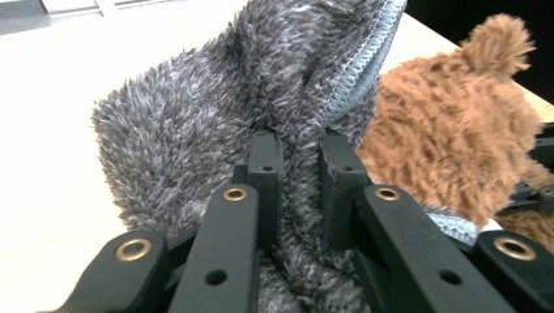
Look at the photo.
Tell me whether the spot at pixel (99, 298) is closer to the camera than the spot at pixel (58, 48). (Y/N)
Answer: Y
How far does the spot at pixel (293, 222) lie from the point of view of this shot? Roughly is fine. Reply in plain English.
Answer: I'd say 10 cm.
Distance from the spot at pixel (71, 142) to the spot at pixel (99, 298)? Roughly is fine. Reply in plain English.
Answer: ~25 cm
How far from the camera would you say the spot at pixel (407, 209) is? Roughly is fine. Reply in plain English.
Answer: 7 cm or so.
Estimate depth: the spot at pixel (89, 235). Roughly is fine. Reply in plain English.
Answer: It's roughly 20 cm from the lens.
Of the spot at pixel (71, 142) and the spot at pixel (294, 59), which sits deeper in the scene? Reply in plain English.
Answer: the spot at pixel (71, 142)
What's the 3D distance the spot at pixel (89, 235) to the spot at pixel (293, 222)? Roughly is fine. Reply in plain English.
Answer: Roughly 18 cm.
